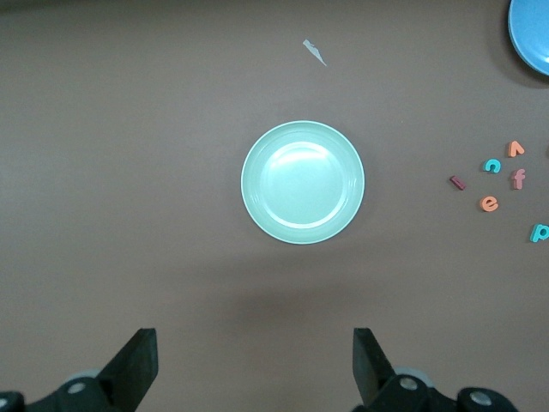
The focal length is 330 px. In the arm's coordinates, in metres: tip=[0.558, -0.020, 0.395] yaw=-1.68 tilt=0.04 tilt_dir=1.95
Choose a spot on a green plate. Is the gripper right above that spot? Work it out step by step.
Green plate: pixel (302, 184)
Where the gripper would land: (278, 222)
Error right in the image ≈ 0.041 m
Error up in the image ≈ 0.062 m
Image right, in the arm's axes = (cos(yaw), sin(yaw)) = (cos(-1.68), sin(-1.68)) = (-0.109, -0.994)
Image up, in the arm's axes = (-sin(yaw), cos(yaw)) = (0.994, -0.109)
Move = error right × image right + error up × image up = 0.041 × (-0.109, -0.994) + 0.062 × (0.994, -0.109) = (0.057, -0.048) m
Goal = tip + move = (0.558, -0.020) + (0.057, -0.048) = (0.615, -0.068) m
Distance to move = √(0.057² + (-0.048)²) = 0.075 m
Lined up (within 0.02 m)? 0.075 ≥ 0.02, so no
